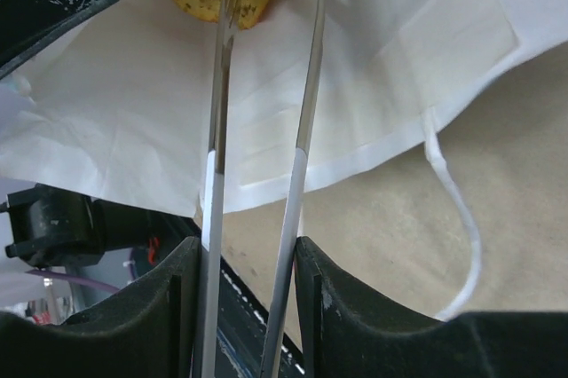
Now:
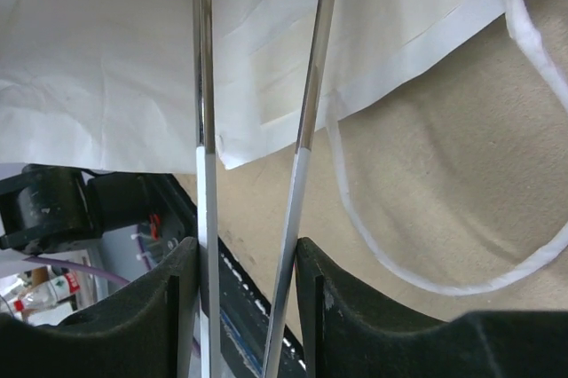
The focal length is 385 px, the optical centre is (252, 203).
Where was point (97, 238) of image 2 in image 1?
[99, 254]
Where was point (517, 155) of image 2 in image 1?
[483, 155]
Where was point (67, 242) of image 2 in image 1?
[72, 255]
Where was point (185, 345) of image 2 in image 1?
on the gripper
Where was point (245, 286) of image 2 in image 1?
[244, 298]
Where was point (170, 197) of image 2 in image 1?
[172, 221]
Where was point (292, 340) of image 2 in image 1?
[290, 346]
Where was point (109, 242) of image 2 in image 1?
[95, 274]
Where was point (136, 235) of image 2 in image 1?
[128, 262]
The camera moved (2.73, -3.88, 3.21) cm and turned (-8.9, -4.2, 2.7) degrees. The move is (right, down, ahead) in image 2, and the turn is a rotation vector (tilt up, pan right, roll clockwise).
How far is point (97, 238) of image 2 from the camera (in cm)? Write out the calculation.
Match in image 1: (99, 254)
Lens distortion: small
Without the rotation = (99, 254) rotated by (8.9, 4.2, -2.7) degrees = (133, 200)
Shift in y = 200 − 238 = -38 px
Pixels from centre = 200 − 203 = -3 px
Depth = (focal length × move down − pixels from centre × move ahead) ÷ shift = (385 × (-3.88) − (-3) × 3.21) ÷ (-38) = (-1493.8 − (-9.63)) ÷ (-38) = -1484.17 ÷ (-38) = 39.1 cm
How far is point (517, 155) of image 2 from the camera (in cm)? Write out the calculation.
Match in image 1: (483, 155)
Lens distortion: small
Without the rotation = (483, 155) rotated by (8.9, 4.2, -2.7) degrees = (528, 76)
Shift in y = 76 − 155 = -79 px
Pixels from centre = 76 − 203 = -127 px
Depth = (focal length × move down − pixels from centre × move ahead) ÷ shift = (385 × (-3.88) − (-127) × 3.21) ÷ (-79) = (-1493.8 − (-407.67)) ÷ (-79) = -1086.13 ÷ (-79) = 13.7 cm
